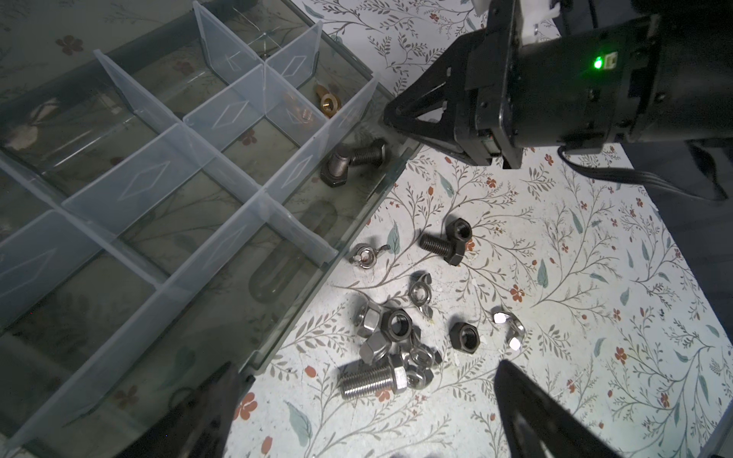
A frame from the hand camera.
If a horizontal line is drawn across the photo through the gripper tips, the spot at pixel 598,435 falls below it.
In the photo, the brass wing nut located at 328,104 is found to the left of the gripper.
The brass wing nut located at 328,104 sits 10 inches from the camera.
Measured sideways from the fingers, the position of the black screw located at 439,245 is 3 inches right.
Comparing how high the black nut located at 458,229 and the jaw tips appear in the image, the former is higher.
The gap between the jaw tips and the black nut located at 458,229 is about 8 inches.
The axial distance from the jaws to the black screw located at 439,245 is 6 inches.
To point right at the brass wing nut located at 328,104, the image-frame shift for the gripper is up.
